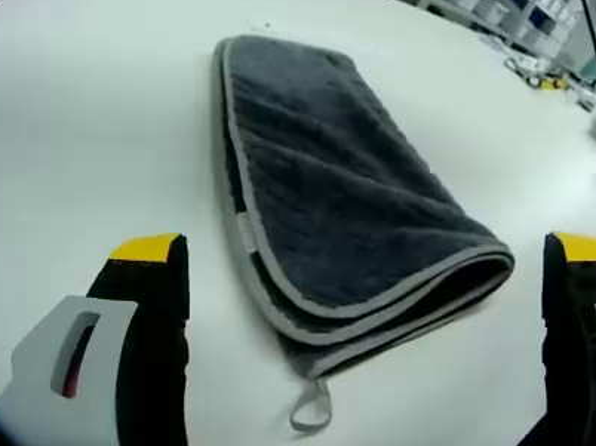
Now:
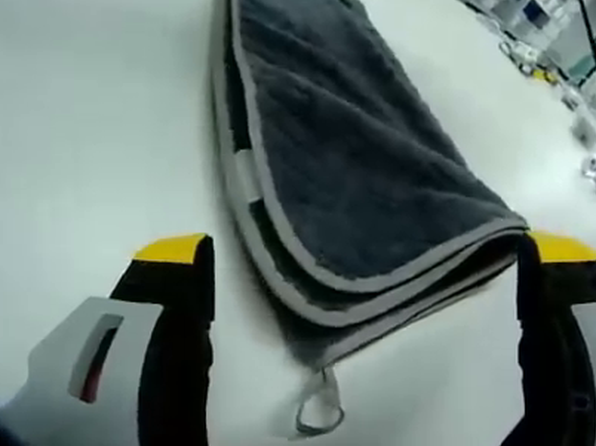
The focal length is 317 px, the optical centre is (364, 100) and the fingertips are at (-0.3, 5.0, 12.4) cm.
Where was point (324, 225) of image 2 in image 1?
[308, 267]
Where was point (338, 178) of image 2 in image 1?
[321, 227]
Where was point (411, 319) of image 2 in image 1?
[395, 341]
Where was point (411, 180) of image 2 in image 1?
[388, 222]
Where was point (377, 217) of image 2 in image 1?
[355, 256]
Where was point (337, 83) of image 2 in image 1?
[321, 145]
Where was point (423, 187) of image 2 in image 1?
[399, 227]
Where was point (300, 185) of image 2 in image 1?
[288, 237]
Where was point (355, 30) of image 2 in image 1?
[340, 89]
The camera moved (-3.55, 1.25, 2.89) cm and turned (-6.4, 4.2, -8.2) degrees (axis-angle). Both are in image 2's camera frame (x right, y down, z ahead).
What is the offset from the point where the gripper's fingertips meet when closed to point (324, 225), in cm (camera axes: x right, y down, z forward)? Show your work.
Same point in image 1: (308, 267)
Lens distortion: too large to triangulate
Depth by eye: about 13.1 cm
Right of the camera: about -1.8 cm
Down from the camera: about 5.5 cm
Offset = (right, down, depth) - fingertips = (-1.8, 5.5, 13.1) - (-0.3, 5.0, 12.4) = (-1.5, 0.5, 0.7) cm
Would the fingertips close on that exact spot? maybe
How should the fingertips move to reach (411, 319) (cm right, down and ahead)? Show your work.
Same point in image 1: (395, 341)
Lens distortion: too large to triangulate
Depth by eye: about 14.1 cm
Right of the camera: about 2.6 cm
Down from the camera: about 11.9 cm
Offset = (right, down, depth) - fingertips = (2.6, 11.9, 14.1) - (-0.3, 5.0, 12.4) = (2.9, 6.9, 1.7) cm
Would the fingertips close on that exact spot? no
